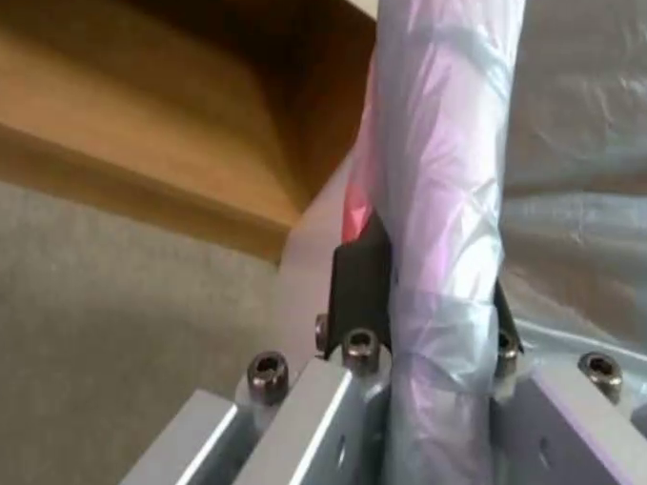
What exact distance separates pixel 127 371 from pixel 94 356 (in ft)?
0.092

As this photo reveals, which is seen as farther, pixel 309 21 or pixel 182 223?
pixel 309 21

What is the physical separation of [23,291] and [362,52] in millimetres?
364

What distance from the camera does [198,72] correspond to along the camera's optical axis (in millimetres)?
558

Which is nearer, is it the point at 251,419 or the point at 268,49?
the point at 251,419

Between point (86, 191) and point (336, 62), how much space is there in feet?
0.944

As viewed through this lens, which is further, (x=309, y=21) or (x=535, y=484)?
(x=309, y=21)

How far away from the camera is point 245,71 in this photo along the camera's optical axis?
23.98 inches

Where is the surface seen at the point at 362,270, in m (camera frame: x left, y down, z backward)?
(-0.010, 0.005, -0.123)

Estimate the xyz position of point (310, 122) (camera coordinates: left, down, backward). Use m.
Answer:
(0.016, -0.113, -0.586)

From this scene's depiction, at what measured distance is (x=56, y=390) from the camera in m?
0.397

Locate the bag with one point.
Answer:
(436, 195)

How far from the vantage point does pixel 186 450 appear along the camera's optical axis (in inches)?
3.27

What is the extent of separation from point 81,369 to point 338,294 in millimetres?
368

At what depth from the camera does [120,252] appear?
47.8cm

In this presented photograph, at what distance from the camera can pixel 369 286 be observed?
0.390 feet

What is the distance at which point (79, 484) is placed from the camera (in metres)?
0.378

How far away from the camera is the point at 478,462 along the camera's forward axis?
9.2 centimetres
